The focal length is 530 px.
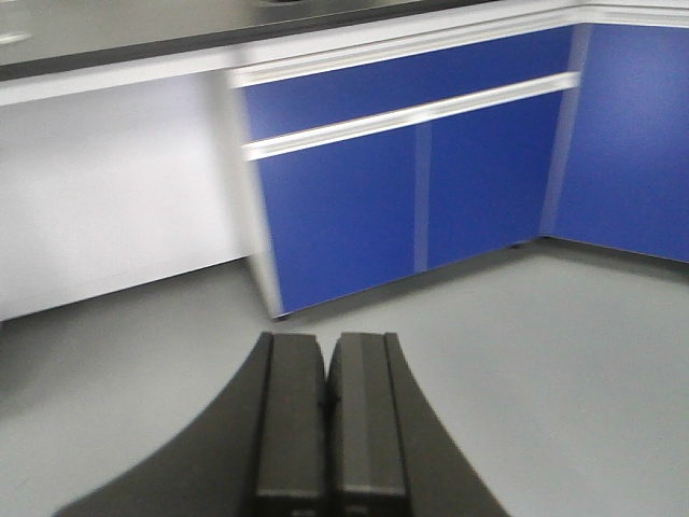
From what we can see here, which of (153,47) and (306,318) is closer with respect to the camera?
(153,47)

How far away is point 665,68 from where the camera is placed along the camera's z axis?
1096mm

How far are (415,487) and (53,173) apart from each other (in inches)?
51.77

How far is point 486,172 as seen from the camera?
124.0cm

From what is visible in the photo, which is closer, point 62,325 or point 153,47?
point 153,47

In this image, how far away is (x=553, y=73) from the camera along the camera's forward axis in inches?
45.64

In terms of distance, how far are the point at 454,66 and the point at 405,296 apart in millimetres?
616

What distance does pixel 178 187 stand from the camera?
1.33m

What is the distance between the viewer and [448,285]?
1.45m

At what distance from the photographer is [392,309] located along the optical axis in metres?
1.37

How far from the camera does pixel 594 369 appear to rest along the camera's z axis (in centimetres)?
119.1

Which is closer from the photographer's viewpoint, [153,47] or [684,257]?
[153,47]

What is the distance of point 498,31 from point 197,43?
1.920ft

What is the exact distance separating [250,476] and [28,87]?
0.95 m

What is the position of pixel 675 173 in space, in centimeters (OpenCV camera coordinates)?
(78.1, -13.9, 121.8)

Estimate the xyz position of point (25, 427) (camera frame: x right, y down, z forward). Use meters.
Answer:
(-0.667, 0.418, 1.164)

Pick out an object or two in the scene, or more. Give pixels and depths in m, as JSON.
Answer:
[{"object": "grey floor", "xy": [560, 357], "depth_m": 1.220}]

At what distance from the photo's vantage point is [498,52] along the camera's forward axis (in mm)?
1086
